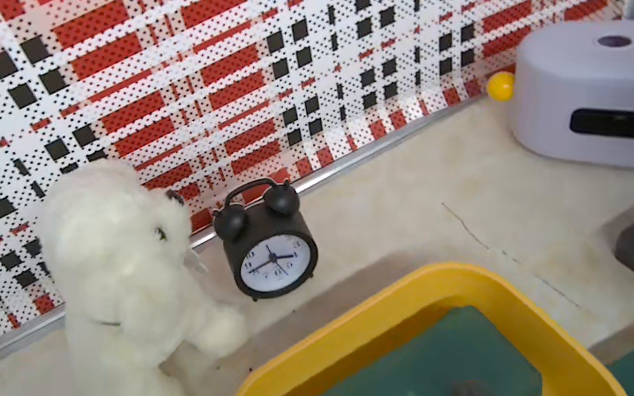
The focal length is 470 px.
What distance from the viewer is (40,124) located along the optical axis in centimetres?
41.5

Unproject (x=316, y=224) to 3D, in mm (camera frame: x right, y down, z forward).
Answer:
(-6, 26, 555)

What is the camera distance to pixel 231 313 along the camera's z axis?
1.495 feet

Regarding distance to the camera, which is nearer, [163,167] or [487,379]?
[487,379]

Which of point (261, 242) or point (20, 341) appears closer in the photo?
point (261, 242)

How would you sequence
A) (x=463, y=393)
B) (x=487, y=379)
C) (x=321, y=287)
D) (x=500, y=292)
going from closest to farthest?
(x=463, y=393) < (x=487, y=379) < (x=500, y=292) < (x=321, y=287)

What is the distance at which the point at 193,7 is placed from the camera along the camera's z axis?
16.97 inches

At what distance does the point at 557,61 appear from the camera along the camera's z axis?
1.659 ft

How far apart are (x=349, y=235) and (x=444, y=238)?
0.092 m

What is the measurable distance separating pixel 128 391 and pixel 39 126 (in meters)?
0.245

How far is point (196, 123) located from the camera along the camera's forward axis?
0.516 meters

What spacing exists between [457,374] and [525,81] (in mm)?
301

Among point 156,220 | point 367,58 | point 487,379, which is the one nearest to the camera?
point 156,220

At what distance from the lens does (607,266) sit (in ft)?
1.599

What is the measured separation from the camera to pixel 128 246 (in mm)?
306

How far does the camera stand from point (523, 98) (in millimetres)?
550

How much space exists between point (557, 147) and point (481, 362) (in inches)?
10.70

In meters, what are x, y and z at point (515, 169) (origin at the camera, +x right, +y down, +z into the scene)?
(0.205, -0.034, 0.572)

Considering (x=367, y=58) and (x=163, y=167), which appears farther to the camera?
(x=367, y=58)

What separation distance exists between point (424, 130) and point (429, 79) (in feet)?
0.260

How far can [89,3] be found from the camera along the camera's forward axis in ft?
1.224

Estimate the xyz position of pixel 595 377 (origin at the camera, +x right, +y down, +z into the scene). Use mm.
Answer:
(174, 106, 371)

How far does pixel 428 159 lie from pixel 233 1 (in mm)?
289
